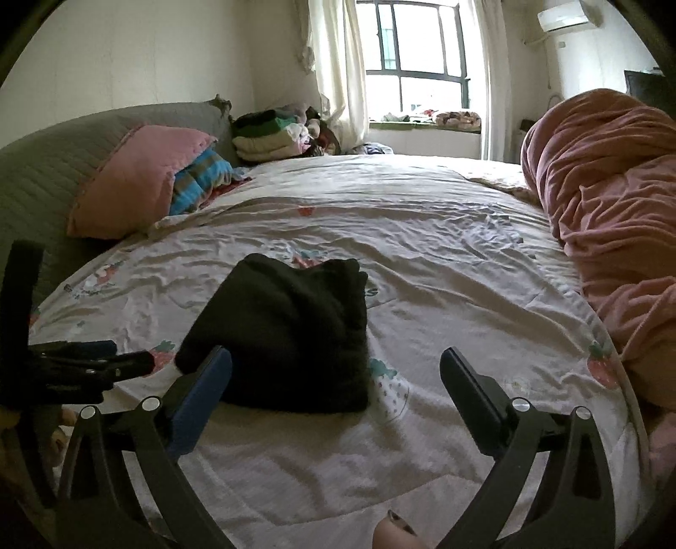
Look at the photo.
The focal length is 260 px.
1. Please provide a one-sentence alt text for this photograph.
A dark cloth item lies on a bed in a bedroom, with two gripper arms in the foreground.
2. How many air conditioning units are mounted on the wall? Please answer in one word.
One
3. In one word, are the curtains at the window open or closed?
Open
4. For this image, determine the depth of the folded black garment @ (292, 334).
25.4cm
